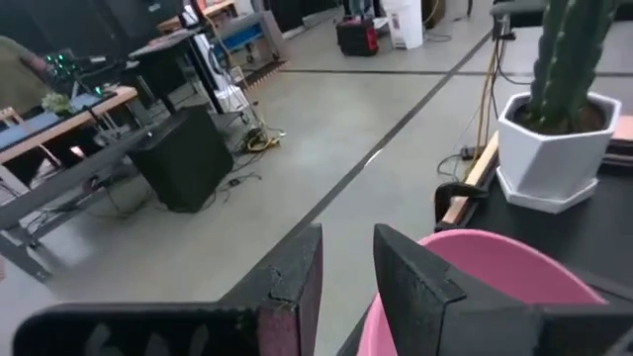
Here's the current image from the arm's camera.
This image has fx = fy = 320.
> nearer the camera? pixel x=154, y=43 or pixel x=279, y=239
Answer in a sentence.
Looking at pixel x=154, y=43 and pixel x=279, y=239, what sits nearer the lens is pixel x=279, y=239.
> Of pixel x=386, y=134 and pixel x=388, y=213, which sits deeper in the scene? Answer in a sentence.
Of the two, pixel x=386, y=134 and pixel x=388, y=213, the farther is pixel x=386, y=134.
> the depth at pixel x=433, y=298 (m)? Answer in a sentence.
From the viewpoint of this photo, pixel x=433, y=298 is 0.06 m away.
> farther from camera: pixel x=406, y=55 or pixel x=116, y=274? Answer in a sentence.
Seen from the camera, of pixel x=406, y=55 and pixel x=116, y=274 the further one is pixel x=406, y=55.
